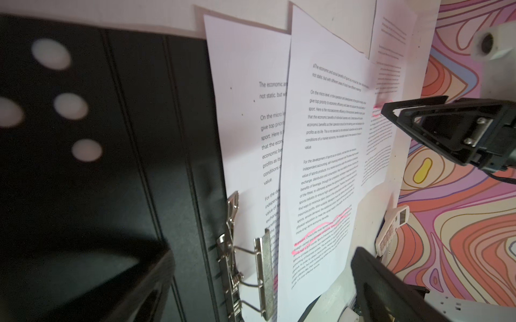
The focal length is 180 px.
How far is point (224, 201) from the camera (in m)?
0.114
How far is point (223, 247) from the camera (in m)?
0.115
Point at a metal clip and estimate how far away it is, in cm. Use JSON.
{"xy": [232, 276], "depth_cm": 12.2}
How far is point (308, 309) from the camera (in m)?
0.251
